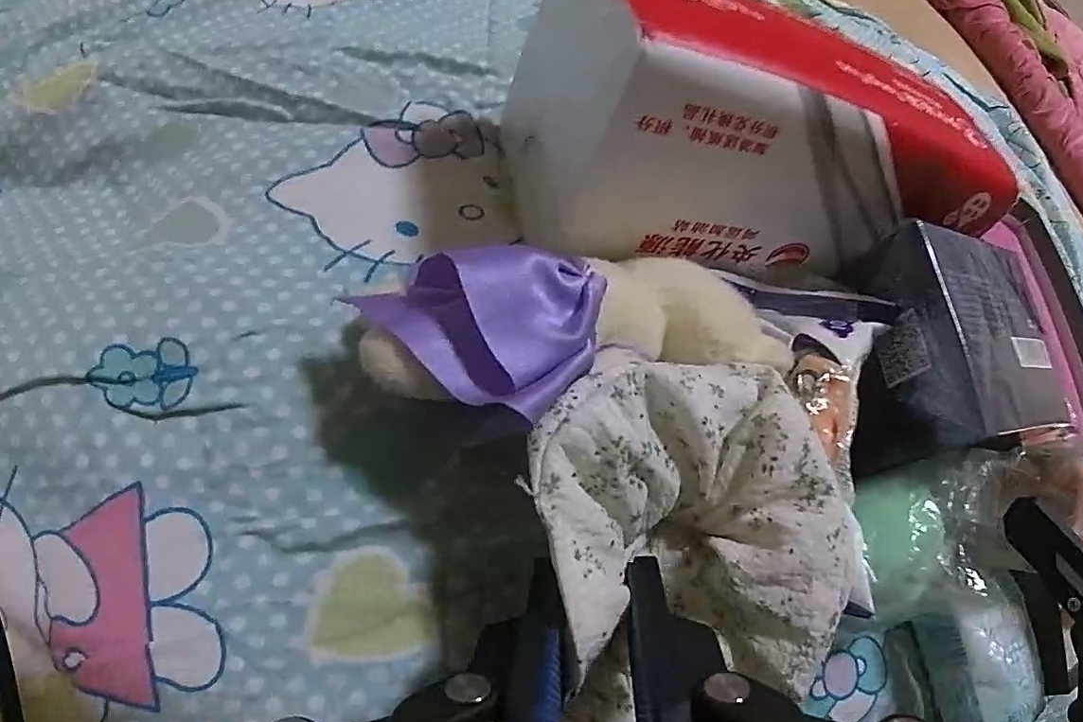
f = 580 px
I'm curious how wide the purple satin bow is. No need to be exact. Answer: That'd be about 4 centimetres.
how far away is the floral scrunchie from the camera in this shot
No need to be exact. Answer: Roughly 12 centimetres from the viewpoint.
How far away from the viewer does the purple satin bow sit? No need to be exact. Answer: It's 11 centimetres away.
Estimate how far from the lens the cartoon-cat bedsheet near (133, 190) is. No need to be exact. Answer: About 12 centimetres from the camera.
